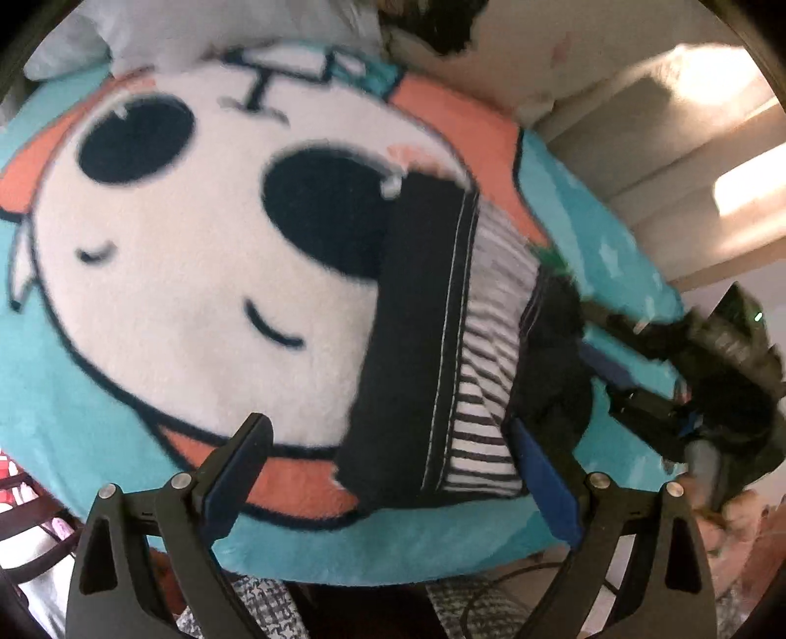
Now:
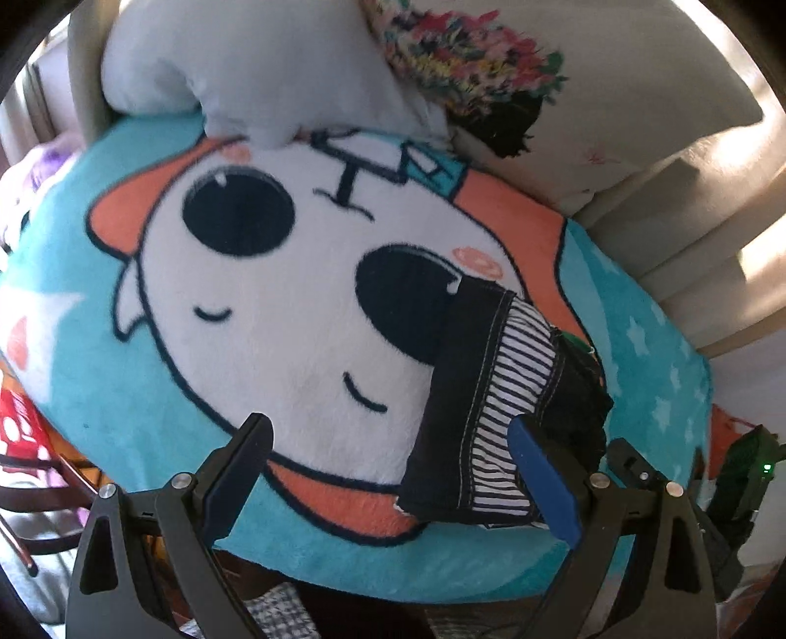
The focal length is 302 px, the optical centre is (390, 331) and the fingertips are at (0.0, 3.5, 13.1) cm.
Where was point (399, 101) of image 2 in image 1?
[323, 5]
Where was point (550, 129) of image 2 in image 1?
[503, 18]
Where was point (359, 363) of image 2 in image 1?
[265, 285]
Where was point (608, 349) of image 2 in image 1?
[581, 267]
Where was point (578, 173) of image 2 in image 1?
[536, 72]
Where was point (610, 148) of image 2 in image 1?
[571, 43]
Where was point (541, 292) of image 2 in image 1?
[500, 200]
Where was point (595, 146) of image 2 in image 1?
[553, 39]
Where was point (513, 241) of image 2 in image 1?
[463, 143]
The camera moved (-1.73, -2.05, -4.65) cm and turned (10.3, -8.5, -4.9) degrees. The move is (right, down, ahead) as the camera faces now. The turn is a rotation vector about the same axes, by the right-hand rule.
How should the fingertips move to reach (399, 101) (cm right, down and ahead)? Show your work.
Match in image 1: (323, 5)
Lens distortion: too large to triangulate
Depth ≈ 22.2 cm
Right of the camera ≈ 0.8 cm
Down from the camera ≈ -21.7 cm
Offset = (right, down, depth) - fingertips = (0.8, -21.7, 22.2) - (0.0, 3.5, 13.1) = (0.8, -25.2, 9.1) cm
If I closed now, would that point be between the fingertips? no
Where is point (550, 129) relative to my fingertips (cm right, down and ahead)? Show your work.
Match in image 1: (503, 18)
Lens distortion: too large to triangulate
Depth ≈ 17.6 cm
Right of the camera ≈ 12.9 cm
Down from the camera ≈ -16.3 cm
Offset = (right, down, depth) - fingertips = (12.9, -16.3, 17.6) - (0.0, 3.5, 13.1) = (12.9, -19.8, 4.5) cm
If I closed now, would that point be between the fingertips? no
